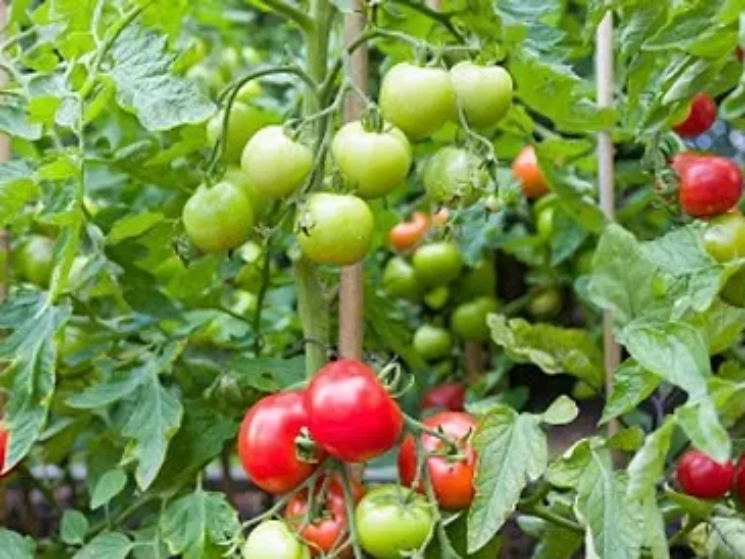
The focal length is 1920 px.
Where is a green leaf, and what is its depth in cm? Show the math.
Location: (503, 470)
Edge pixels: (476, 551), (521, 415)
Size in the image = √((521 − 476)² + (551 − 415)²) = 143 px
Physical size ≈ 9.2 cm
Distance = focal length × physical size / size in the image = 1920 × 9.2 / 143 = 123.5 cm
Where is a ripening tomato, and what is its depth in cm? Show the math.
Location: (352, 413)
Edge pixels: (321, 370), (380, 453)
Size in the image = √((380 − 321)² + (453 − 370)²) = 102 px
Physical size ≈ 6.7 cm
Distance = focal length × physical size / size in the image = 1920 × 6.7 / 102 = 126.1 cm
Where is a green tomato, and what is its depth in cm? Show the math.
Location: (372, 158)
Edge pixels: (335, 137), (405, 178)
Size in the image = √((405 − 335)² + (178 − 137)²) = 81 px
Physical size ≈ 5.2 cm
Distance = focal length × physical size / size in the image = 1920 × 5.2 / 81 = 123.3 cm
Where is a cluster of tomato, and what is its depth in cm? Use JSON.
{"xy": [325, 539], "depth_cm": 130.0}
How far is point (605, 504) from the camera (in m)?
1.191
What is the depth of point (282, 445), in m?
1.298
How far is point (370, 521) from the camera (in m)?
1.262
